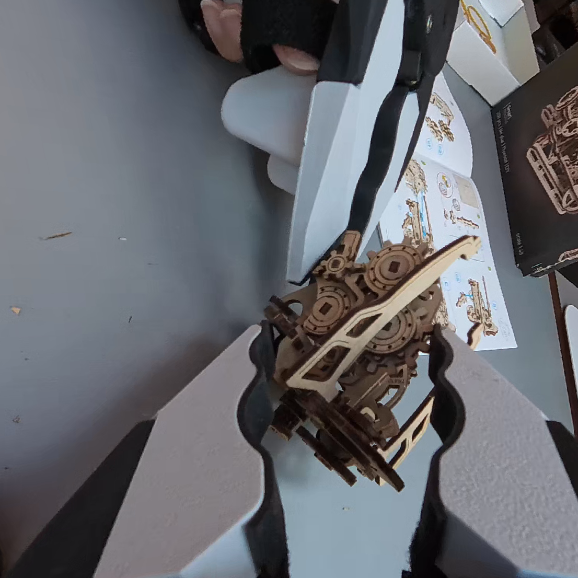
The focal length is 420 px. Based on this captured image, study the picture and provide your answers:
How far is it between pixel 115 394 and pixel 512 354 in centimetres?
28.5

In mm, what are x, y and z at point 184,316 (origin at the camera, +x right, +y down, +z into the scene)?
(-38, 13, 171)

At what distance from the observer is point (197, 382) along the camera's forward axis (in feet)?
0.346

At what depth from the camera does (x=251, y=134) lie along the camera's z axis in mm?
170

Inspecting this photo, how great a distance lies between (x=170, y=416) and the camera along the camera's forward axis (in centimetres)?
9.4

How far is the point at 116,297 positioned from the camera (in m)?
0.160

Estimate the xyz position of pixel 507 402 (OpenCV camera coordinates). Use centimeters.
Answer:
(4.9, 2.6, 8.6)

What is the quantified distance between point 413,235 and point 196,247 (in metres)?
0.155

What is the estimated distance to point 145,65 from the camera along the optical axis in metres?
0.208

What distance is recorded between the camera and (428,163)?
0.324 metres

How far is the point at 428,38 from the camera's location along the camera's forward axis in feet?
0.596

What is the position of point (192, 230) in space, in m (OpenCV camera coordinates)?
(-0.038, -0.021, 0.189)

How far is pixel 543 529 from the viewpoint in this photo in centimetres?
5.7

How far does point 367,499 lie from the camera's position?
0.594 feet
